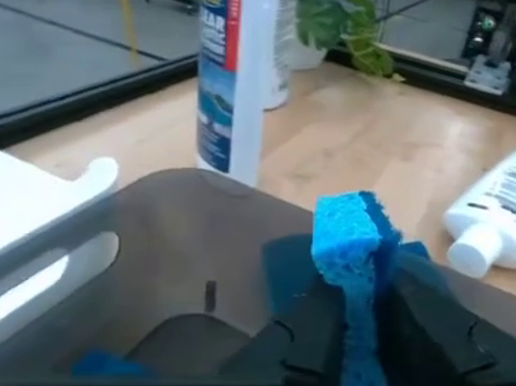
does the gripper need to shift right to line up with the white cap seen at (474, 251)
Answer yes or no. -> Yes
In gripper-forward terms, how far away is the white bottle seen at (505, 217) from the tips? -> 182 mm
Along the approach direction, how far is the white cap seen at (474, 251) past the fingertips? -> 156 mm
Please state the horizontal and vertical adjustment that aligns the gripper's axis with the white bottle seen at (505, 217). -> 118 mm to the right, 58 mm down
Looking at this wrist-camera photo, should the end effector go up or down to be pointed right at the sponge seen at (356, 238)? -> Up
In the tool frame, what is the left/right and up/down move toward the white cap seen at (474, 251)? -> 90 mm to the right, 71 mm down
